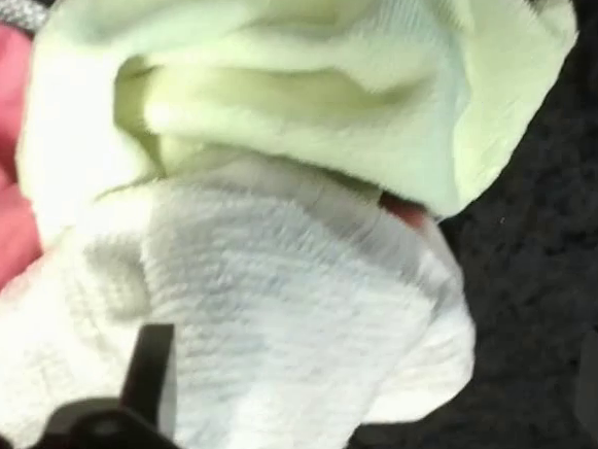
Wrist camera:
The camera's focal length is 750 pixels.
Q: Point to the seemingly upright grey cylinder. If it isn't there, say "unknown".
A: unknown
Q: i need the depth for the point at (203, 3)
A: 25.5 centimeters
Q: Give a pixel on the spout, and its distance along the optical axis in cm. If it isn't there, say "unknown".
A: unknown
Q: Could you work out the distance between the point at (383, 2) and the point at (359, 308)?
A: 10.7 centimeters
Q: What distance separates the point at (306, 101) from the pale green towel at (275, 27)? If it isn't there, say "unknown".
A: 2.8 centimeters
